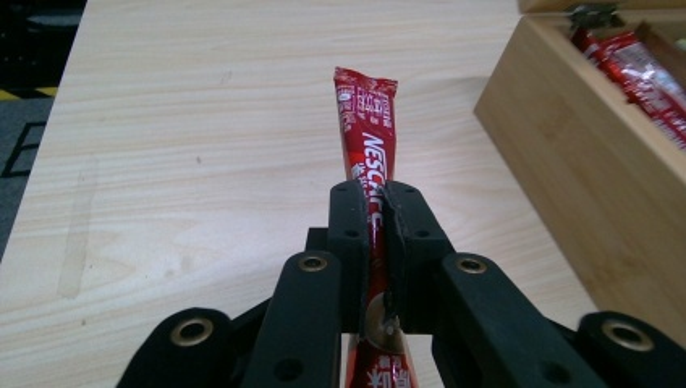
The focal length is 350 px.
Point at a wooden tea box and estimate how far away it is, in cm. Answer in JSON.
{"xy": [596, 164], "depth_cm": 17.1}
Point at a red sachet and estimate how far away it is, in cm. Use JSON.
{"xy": [379, 366], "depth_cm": 8.1}
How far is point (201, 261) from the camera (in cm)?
17.6
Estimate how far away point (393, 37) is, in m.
0.316
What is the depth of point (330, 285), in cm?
6.3
